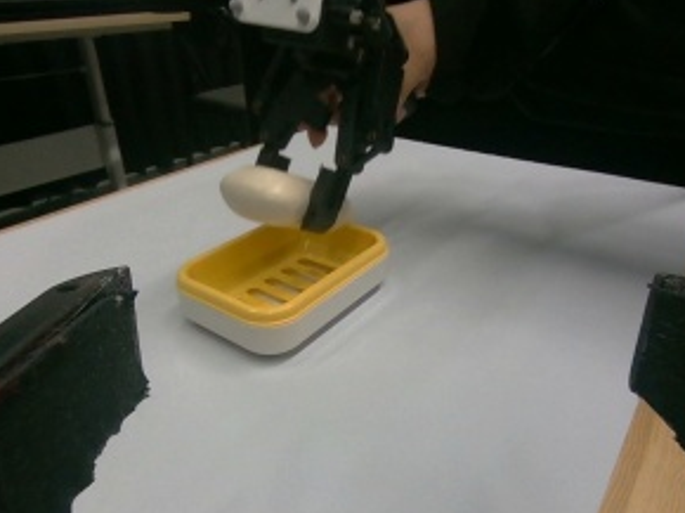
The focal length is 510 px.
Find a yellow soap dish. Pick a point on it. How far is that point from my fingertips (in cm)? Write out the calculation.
Where the fingertips would meet: at (381, 306), depth ~ 11.4 cm
Yellow soap dish: at (270, 287), depth ~ 35.2 cm
Ahead = object depth - fingertip depth = 35.2 - 11.4 = 23.8 cm
Right of the fingertips ~ -5.6 cm
Down from the fingertips ~ 0.3 cm
Straight-line distance = sqrt(ahead**2 + right**2 + down**2) = sqrt(23.8**2 + (-5.6)**2 + 0.3**2) = 24.5 cm
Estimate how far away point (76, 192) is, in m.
2.215
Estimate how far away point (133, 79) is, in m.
2.160
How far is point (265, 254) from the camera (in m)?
0.377
